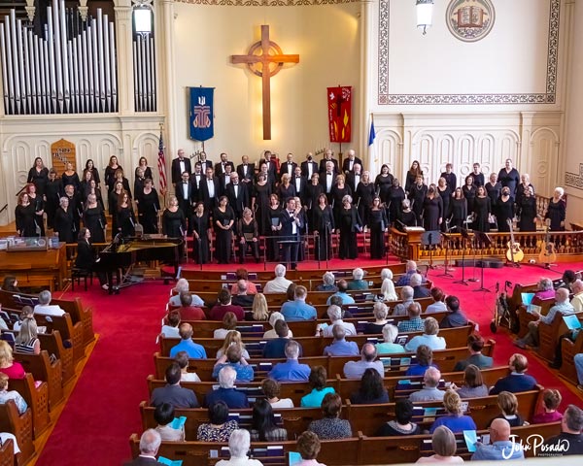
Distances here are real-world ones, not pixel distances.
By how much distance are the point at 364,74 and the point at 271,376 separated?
11099 millimetres

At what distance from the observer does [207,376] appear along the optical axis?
22.4 ft

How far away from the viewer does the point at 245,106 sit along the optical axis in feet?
57.4

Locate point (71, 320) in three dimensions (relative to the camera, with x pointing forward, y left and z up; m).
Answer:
(8.97, 2.71, -1.08)

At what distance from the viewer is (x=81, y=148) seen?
16.1 meters

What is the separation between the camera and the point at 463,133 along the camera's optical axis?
54.9 feet

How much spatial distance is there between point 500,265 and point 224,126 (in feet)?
25.2

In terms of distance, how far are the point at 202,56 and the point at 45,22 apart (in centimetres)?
352

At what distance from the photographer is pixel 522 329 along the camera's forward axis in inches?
378

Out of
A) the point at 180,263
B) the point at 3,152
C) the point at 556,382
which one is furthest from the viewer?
the point at 3,152

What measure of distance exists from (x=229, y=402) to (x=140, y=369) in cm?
317

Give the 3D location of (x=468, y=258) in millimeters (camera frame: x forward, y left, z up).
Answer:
(13539, -3295, -478)

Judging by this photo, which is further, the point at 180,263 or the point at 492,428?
the point at 180,263

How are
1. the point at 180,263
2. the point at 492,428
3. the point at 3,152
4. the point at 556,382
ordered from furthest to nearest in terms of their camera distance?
the point at 3,152
the point at 180,263
the point at 556,382
the point at 492,428

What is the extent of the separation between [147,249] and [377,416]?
22.1ft

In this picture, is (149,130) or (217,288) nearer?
(217,288)

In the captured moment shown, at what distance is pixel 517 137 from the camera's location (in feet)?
55.0

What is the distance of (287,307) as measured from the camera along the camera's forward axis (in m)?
8.27

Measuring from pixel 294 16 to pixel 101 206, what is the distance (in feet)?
22.9

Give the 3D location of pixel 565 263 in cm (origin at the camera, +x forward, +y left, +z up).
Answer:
(1369, -514, -57)

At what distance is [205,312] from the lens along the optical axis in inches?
347

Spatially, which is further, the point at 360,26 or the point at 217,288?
the point at 360,26

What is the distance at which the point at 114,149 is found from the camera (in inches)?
640
